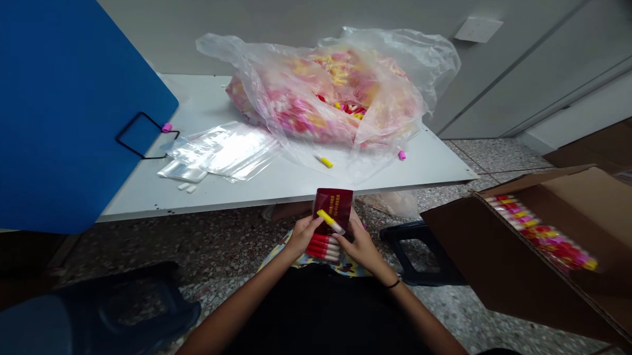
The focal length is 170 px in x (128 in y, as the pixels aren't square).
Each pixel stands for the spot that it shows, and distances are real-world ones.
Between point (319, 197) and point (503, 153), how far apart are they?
8.742 ft

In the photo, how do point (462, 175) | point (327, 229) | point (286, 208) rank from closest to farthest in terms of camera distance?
point (327, 229)
point (462, 175)
point (286, 208)

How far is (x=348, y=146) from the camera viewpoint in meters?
0.513

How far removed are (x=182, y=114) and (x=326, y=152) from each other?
1.761 ft

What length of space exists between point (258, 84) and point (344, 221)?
1.648ft

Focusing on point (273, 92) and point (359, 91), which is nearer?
point (273, 92)

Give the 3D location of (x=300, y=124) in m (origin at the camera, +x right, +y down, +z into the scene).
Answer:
(-0.047, -0.212, 0.497)

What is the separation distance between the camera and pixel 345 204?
0.342 metres

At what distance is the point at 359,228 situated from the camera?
1.090 feet

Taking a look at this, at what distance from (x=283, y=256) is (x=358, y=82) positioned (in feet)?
2.311

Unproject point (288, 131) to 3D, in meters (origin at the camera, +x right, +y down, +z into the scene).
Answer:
(-0.081, -0.185, 0.497)

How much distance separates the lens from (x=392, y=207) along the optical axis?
3.497 ft

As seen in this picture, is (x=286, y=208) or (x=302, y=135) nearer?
(x=302, y=135)

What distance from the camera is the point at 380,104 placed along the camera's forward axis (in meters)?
0.526

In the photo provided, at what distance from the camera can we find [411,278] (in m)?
0.798

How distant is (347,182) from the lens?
45.4 centimetres

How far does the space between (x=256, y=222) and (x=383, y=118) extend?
0.958 m

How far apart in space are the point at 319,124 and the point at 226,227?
3.019 feet

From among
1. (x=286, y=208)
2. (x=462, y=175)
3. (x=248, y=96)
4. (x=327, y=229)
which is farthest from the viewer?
(x=286, y=208)

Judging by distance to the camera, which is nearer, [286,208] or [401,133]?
[401,133]

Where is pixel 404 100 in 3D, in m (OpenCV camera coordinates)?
(0.273, -0.314, 0.494)

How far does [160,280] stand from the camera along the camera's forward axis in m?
0.758

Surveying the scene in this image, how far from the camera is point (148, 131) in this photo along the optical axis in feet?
1.579
